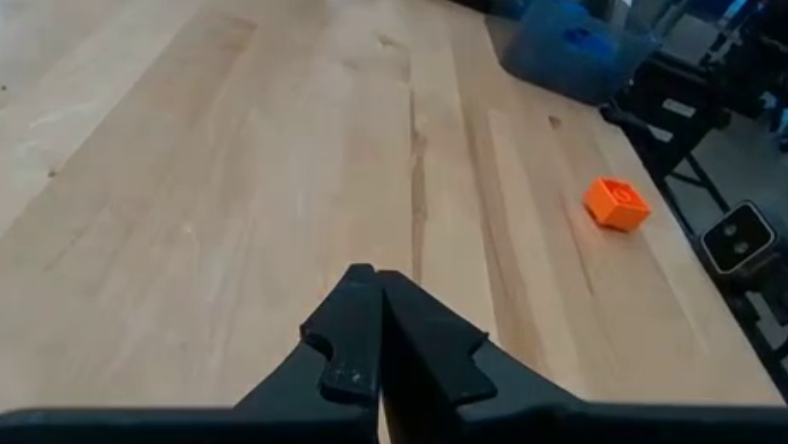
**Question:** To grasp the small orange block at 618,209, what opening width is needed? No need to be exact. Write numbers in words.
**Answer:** four centimetres

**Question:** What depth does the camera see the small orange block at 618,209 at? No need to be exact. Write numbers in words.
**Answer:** forty centimetres

